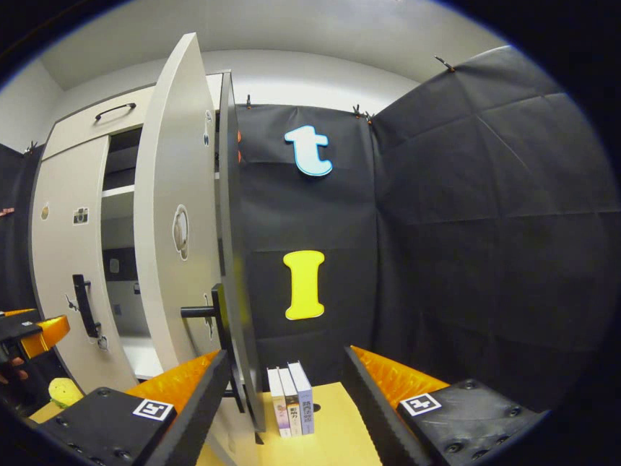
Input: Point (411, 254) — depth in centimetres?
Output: 85
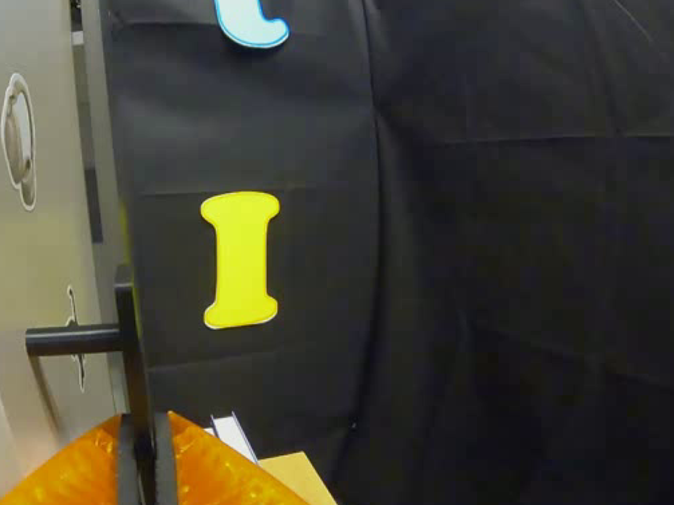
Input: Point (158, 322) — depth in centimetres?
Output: 81
